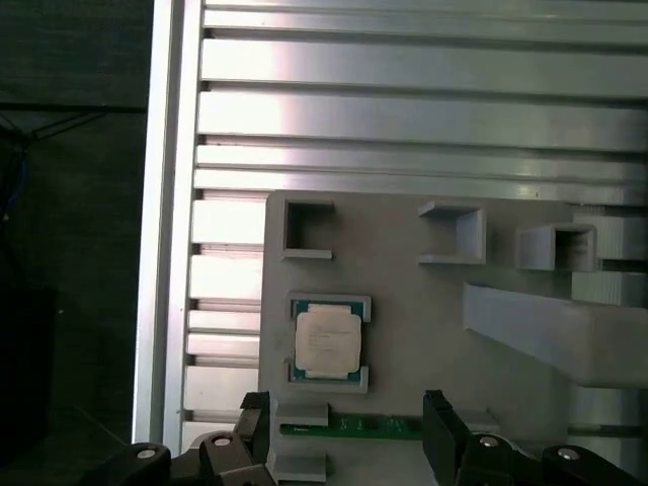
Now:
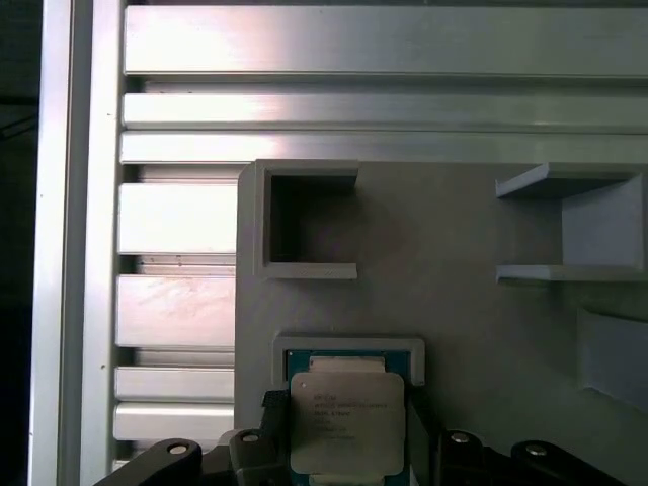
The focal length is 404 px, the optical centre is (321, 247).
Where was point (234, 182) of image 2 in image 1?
[263, 201]
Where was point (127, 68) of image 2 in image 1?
[199, 130]
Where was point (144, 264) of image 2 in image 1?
[205, 249]
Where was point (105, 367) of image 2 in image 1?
[183, 310]
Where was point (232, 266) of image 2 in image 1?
[260, 252]
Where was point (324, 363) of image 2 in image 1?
[316, 308]
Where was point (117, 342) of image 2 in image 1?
[190, 295]
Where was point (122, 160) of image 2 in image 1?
[195, 186]
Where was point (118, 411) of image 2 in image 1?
[190, 337]
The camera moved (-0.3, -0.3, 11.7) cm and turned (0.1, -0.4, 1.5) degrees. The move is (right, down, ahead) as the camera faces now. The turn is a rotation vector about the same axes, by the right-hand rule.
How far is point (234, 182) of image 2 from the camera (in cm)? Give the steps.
Match in image 1: (263, 201)
Lens distortion: small
With the camera's turn undone = (263, 201) rotated by (-0.1, 0.4, -1.5) degrees = (265, 203)
Parallax in x = 265 - 234 = 31 px
Pixels from centre = 265 - 321 = -56 px
Depth = (focal length * move right - pixels from centre * move ahead) / parallax = (404 * (-0.3) - (-56) * 11.7) / 31 = (-121.2 - (-655.2)) / 31 = 534 / 31 = 17.2 cm
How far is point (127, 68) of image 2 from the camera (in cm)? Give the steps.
Match in image 1: (199, 130)
Lens distortion: small
With the camera's turn undone = (199, 130) rotated by (-0.1, 0.4, -1.5) degrees = (199, 134)
Parallax in x = 199 - 127 = 72 px
Pixels from centre = 199 - 321 = -122 px
Depth = (focal length * move right - pixels from centre * move ahead) / parallax = (404 * (-0.3) - (-122) * 11.7) / 72 = (-121.2 - (-1427.4)) / 72 = 1306.2 / 72 = 18.1 cm
